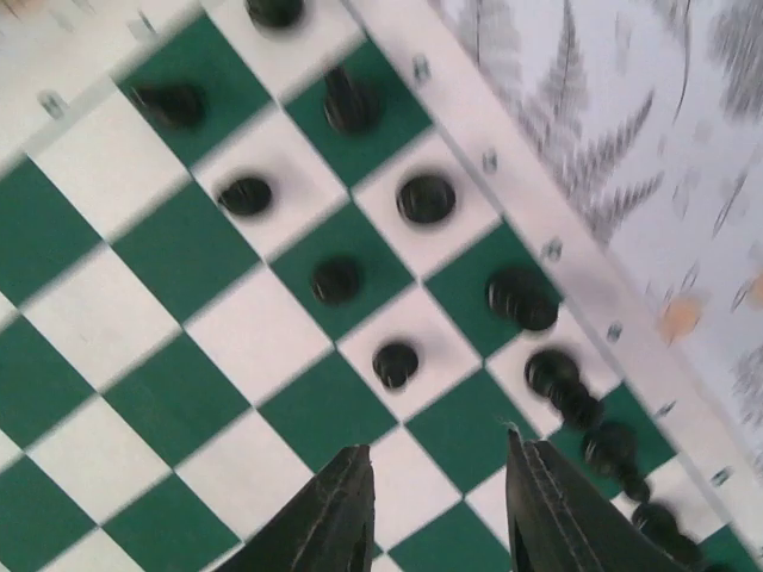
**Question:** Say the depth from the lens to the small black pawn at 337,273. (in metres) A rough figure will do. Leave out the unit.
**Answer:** 0.17

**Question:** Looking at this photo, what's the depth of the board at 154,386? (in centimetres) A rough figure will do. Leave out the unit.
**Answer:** 18

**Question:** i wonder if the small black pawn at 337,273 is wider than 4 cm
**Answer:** No

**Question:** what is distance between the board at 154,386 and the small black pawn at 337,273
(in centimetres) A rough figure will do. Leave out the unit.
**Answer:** 8

